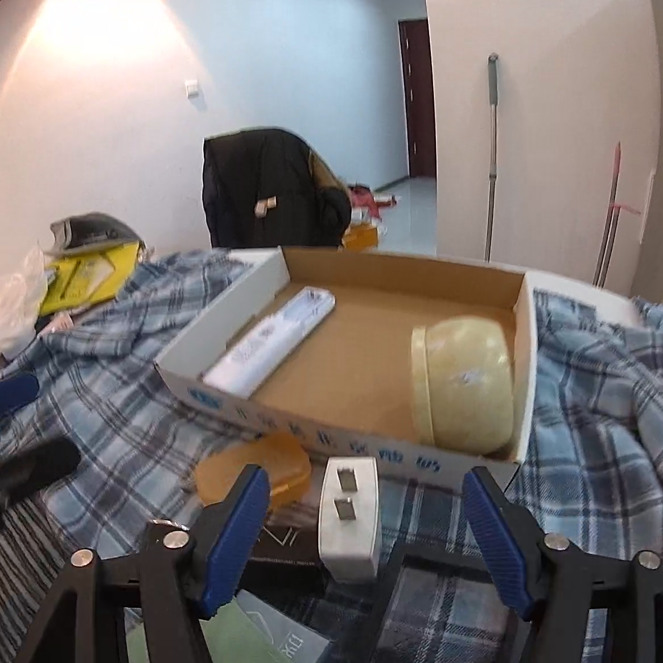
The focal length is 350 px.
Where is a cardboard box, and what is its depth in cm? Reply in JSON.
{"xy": [273, 424], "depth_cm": 19.6}
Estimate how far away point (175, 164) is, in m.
1.428
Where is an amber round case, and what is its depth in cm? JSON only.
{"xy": [278, 460], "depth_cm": 17.6}
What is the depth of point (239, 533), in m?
0.085
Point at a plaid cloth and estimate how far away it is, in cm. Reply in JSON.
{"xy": [620, 410], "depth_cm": 18.3}
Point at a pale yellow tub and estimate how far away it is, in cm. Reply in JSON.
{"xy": [464, 384], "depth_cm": 14.7}
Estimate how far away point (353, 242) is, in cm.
213.7
